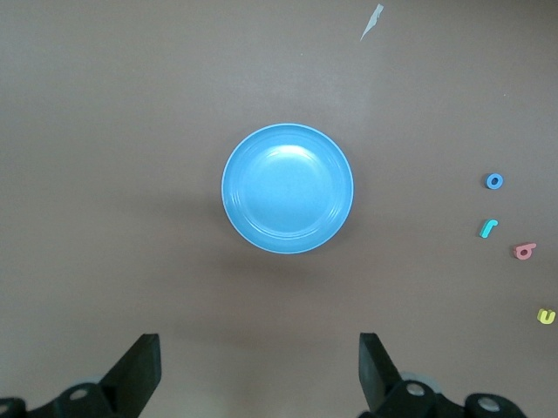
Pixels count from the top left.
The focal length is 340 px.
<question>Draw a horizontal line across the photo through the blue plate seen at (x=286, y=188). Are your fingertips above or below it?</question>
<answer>Below.</answer>
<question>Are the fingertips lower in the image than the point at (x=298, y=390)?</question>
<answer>No.</answer>
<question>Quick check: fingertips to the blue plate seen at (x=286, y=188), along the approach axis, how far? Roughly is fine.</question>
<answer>0.37 metres.</answer>
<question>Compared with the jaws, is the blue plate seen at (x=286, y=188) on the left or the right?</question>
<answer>Right.</answer>
